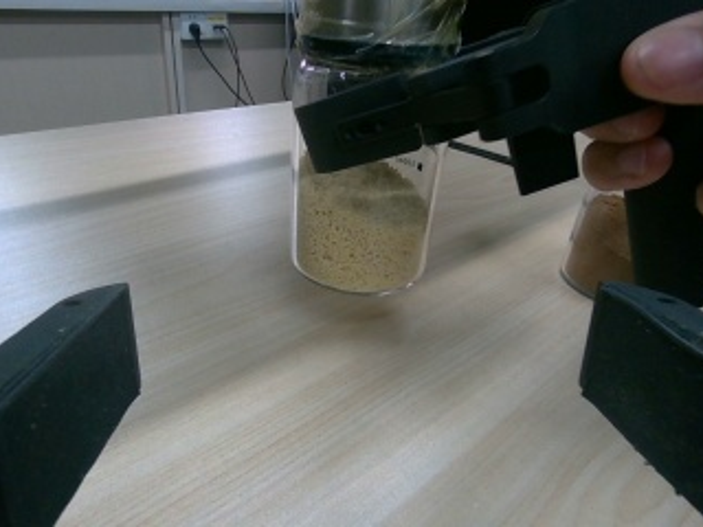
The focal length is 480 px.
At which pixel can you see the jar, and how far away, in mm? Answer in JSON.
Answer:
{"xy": [361, 220], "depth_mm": 196}

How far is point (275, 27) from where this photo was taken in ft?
5.751

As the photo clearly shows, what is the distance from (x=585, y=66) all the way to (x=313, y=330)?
0.142 m

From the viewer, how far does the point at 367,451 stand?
0.158m

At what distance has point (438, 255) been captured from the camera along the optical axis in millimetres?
284

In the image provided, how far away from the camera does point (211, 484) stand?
0.466ft

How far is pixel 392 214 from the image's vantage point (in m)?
0.197

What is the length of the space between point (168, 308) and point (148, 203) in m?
0.130

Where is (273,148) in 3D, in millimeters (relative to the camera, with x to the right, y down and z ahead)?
(-74, -109, 447)

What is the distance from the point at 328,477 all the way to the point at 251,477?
24mm

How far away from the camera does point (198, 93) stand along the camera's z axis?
5.415 feet

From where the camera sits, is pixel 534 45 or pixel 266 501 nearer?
pixel 534 45

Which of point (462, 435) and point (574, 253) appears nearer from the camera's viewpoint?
point (462, 435)

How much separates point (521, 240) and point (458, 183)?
0.333 feet

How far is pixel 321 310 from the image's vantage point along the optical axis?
226mm

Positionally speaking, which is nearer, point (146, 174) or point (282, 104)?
point (146, 174)

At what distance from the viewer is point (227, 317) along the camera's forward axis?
21.5cm

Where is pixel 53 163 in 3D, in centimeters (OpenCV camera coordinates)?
(-24.4, -8.2, 37.3)
